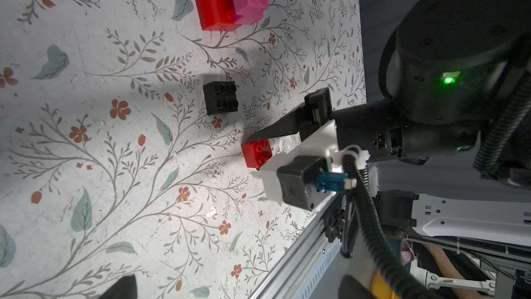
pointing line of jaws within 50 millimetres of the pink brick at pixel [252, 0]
No

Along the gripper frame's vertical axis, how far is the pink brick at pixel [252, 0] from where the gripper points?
Up: 132 millimetres

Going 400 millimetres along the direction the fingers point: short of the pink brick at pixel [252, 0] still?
No

